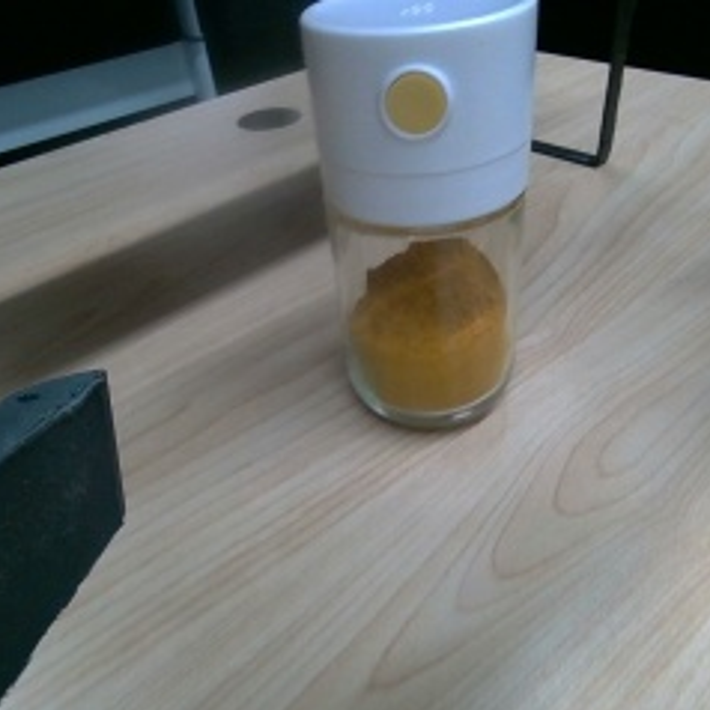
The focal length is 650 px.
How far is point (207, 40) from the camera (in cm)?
141.3
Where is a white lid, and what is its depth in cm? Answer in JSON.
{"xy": [419, 67], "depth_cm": 18.9}
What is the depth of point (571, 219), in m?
0.40
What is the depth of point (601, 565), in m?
0.22
